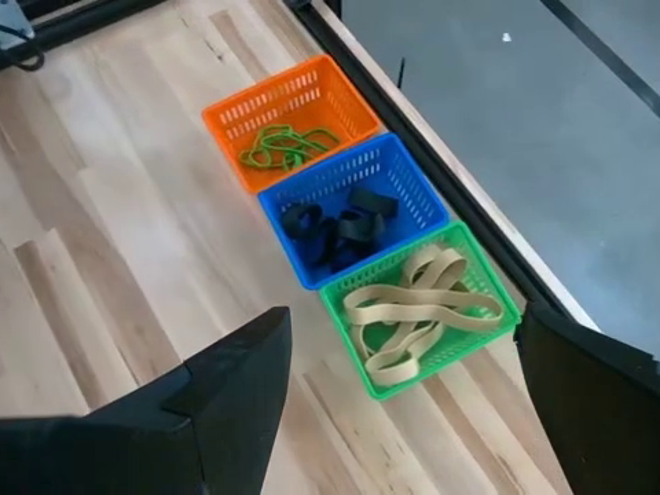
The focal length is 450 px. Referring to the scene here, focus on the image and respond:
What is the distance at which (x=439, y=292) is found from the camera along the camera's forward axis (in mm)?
422

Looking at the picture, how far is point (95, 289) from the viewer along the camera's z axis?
1.527ft

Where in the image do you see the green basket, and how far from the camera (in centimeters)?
[497, 310], 41.0 centimeters

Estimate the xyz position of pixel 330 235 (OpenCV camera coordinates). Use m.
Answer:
(0.002, -0.012, 0.461)

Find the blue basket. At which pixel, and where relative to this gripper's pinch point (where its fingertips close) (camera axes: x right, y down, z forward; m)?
(387,169), offset (0.044, -0.104, 0.380)

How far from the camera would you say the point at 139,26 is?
1.903 feet

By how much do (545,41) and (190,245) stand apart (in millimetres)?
1711

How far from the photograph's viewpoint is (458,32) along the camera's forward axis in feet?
5.503

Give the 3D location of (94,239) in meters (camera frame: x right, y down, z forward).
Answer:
(-0.243, -0.008, 0.483)

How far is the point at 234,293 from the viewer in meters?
0.461

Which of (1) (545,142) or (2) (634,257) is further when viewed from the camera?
(1) (545,142)

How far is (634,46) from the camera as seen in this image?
163.9 centimetres

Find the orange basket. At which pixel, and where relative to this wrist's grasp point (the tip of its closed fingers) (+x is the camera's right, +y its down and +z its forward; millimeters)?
[288, 99], offset (-66, -185, 402)

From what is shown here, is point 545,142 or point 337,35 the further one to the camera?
point 545,142

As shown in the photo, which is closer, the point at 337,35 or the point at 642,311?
the point at 337,35

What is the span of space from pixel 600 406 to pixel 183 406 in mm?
65

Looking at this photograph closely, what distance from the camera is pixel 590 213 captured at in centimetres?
140.7

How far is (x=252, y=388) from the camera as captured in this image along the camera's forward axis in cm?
7.9

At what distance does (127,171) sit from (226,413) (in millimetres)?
499

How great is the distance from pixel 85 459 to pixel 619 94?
6.438 ft
